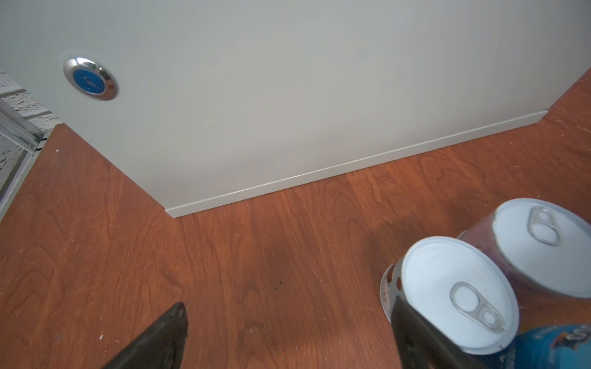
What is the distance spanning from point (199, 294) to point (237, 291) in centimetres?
4.4

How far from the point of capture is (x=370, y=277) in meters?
0.22

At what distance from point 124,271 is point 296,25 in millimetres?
307

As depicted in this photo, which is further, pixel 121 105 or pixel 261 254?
pixel 261 254

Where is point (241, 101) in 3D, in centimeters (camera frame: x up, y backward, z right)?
(7.3, -17.8, -4.2)

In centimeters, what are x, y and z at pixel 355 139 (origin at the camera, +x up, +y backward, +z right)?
(5.8, -24.7, 7.7)

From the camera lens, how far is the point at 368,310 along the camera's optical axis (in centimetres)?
20.6

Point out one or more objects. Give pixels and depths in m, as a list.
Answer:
- white-lidded can (457,294): 0.153 m
- round lock (90,78): 0.139 m

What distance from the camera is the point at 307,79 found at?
176 millimetres

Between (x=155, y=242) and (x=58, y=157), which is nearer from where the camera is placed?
(x=155, y=242)

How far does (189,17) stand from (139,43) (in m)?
0.04

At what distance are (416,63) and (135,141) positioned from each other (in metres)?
0.26

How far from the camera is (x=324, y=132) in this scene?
0.23m

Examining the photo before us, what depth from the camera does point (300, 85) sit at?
17.8cm

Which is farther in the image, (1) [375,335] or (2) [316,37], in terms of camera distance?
(1) [375,335]

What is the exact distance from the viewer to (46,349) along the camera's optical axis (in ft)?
0.72

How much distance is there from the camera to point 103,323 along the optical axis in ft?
0.74

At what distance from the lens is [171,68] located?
147 mm
